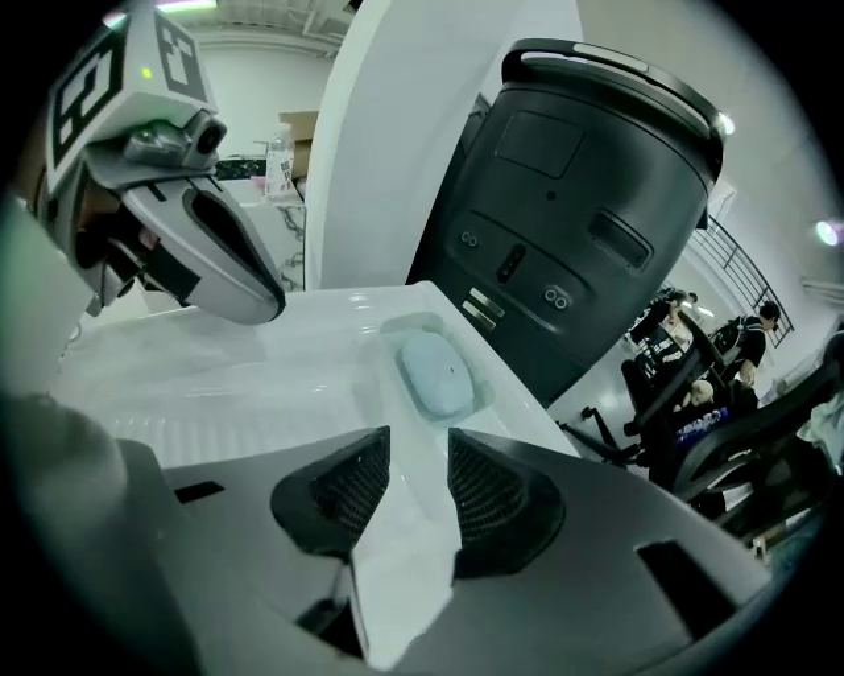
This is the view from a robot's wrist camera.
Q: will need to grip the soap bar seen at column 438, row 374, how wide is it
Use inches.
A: 2.2 inches
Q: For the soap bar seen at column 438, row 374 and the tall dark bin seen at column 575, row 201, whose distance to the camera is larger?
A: The tall dark bin
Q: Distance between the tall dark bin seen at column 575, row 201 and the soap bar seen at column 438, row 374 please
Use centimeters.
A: 38.3 centimeters
